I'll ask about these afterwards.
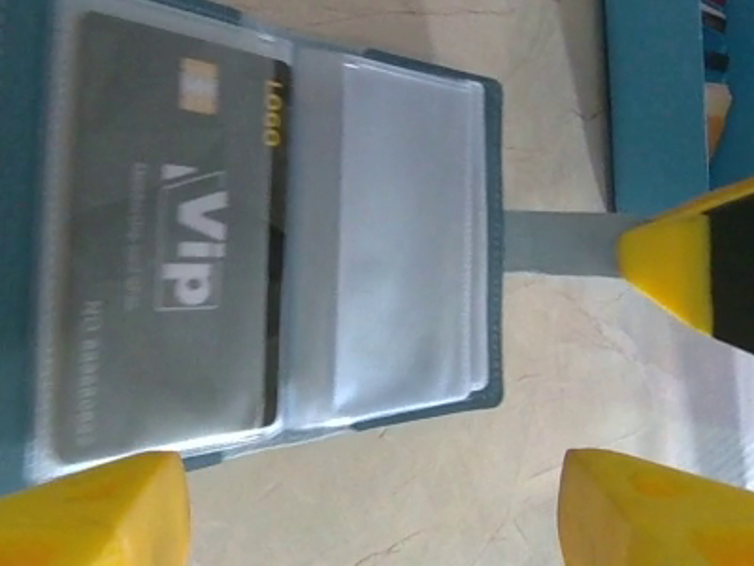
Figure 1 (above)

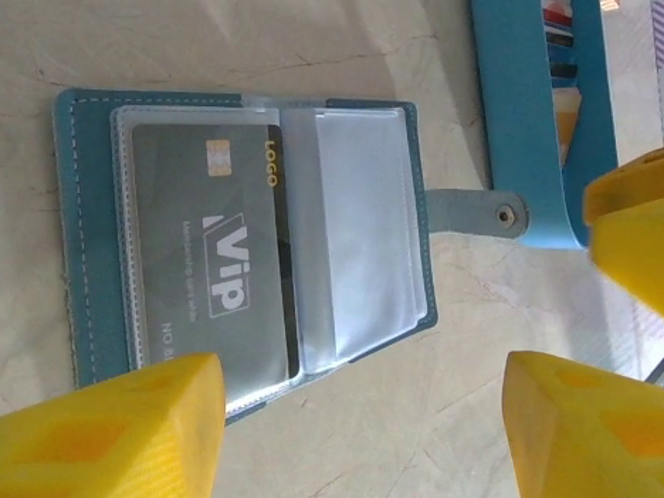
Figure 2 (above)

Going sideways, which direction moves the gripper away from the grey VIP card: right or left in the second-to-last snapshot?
right
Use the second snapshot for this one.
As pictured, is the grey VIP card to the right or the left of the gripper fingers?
left
